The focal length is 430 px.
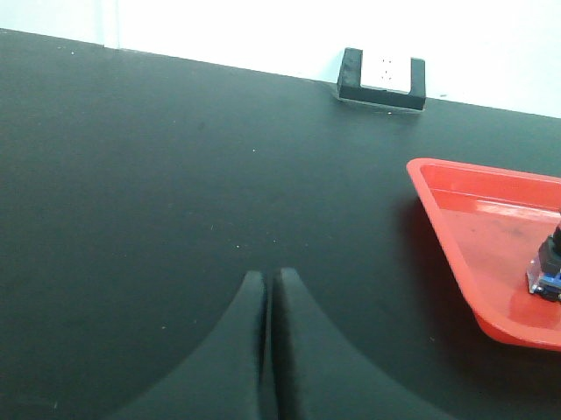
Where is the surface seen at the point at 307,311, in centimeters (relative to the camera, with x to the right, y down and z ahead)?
(0.8, 2.5, 9.2)

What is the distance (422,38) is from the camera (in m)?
0.77

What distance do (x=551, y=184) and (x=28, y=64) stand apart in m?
0.75

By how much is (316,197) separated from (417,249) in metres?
0.11

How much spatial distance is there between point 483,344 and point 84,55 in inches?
29.16

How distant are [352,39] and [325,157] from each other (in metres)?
0.34

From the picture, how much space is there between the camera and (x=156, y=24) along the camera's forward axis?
79.1 centimetres

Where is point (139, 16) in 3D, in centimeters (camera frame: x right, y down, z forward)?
(-23.5, -32.1, 78.6)

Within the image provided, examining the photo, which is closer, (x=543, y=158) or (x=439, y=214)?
(x=439, y=214)

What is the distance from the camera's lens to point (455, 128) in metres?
0.69

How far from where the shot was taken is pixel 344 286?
0.34 m

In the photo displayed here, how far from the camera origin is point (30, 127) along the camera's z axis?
50.5 cm

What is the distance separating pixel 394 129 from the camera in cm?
65.2

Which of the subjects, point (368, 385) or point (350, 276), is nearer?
point (368, 385)

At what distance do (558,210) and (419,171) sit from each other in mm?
171

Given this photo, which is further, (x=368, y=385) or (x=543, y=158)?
(x=543, y=158)

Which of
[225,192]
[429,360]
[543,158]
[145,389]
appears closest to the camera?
[145,389]

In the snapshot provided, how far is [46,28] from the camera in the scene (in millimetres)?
817

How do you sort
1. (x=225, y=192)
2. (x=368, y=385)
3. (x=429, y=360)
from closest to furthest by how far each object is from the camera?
(x=368, y=385), (x=429, y=360), (x=225, y=192)

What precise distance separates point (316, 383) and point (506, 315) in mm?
324

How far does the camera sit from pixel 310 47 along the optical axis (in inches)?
31.16

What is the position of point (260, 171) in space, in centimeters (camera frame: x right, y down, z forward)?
(-1.0, -2.5, 48.8)

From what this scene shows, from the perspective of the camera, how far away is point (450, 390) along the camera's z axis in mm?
272
